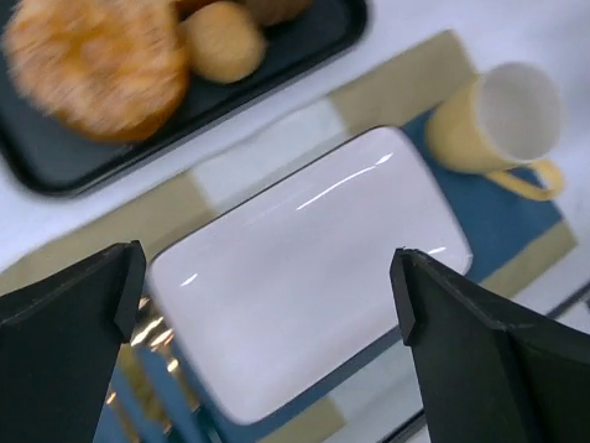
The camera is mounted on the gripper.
Input: Identify whichever of the black tray located at (303, 41) and the point at (403, 280) lies farther from the camera. Write "none" for anything that's not in the picture.
Output: the black tray located at (303, 41)
Input: Find the big orange pastry and give the pixel. Write "none" for anything that's not in the picture.
Output: (93, 51)
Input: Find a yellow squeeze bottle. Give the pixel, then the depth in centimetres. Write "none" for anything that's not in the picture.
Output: none
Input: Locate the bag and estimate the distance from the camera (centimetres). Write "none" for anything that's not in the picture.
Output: none
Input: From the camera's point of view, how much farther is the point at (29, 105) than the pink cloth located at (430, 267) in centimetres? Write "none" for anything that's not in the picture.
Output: none
